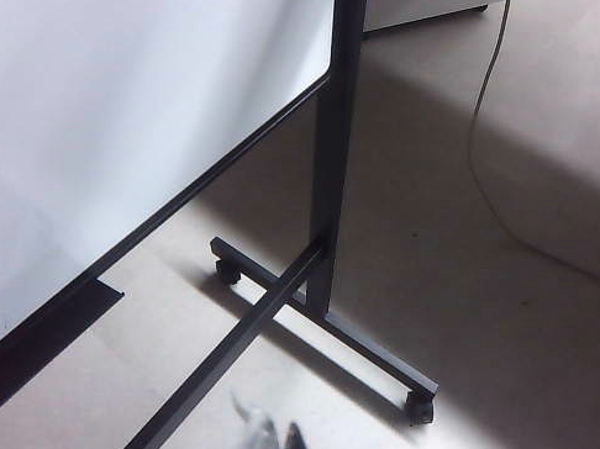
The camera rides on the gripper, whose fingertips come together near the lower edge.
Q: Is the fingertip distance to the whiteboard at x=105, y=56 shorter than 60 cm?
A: yes
